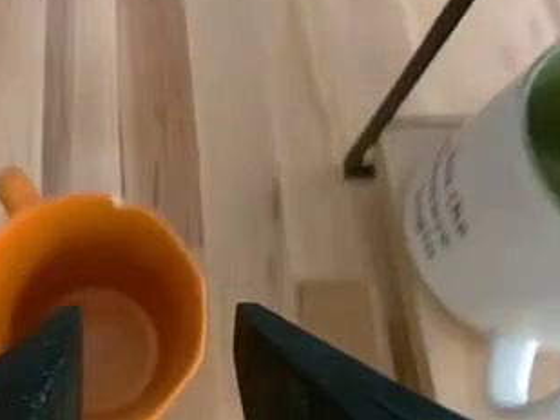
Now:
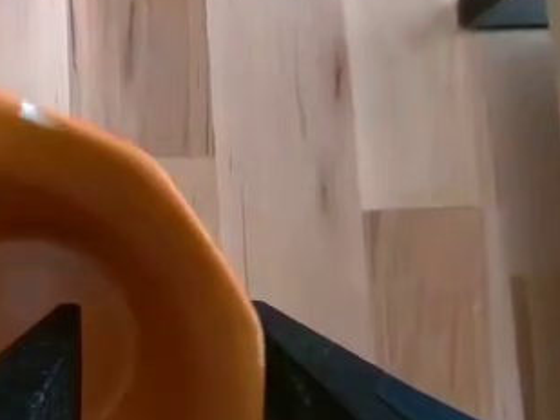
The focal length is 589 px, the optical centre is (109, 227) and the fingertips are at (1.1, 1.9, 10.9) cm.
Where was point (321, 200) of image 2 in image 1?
[269, 276]
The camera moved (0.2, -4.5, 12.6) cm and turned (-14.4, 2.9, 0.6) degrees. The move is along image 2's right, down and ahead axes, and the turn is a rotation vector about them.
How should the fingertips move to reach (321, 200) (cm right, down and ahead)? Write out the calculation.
Same point in image 1: (269, 276)
Lens distortion: small
Without the rotation = (269, 276) rotated by (14.4, -2.9, -0.6) degrees = (239, 126)
Shift in x = 239 - 321 = -82 px
Pixels from centre = 239 - 109 = 130 px
Depth = (focal length · move right - pixels from centre · move ahead) / shift = (589 · 0.2 - 130 · 12.6) / (-82) = (117.8 - 1638) / (-82) = -1520.2 / (-82) = 18.5 cm
Right of the camera = (x - centre x) · depth / focal length = (321 - 109) · 18.5 / 589 = 6.7 cm
Down from the camera = (y - centre y) · depth / focal length = (200 - 227) · 18.5 / 589 = -0.8 cm
From the fingertips = (right, down, depth) - fingertips = (6.7, -0.8, 18.5) - (1.1, 1.9, 10.9) = (5.6, -2.7, 7.6) cm
Would closing now pinch that exact spot? no
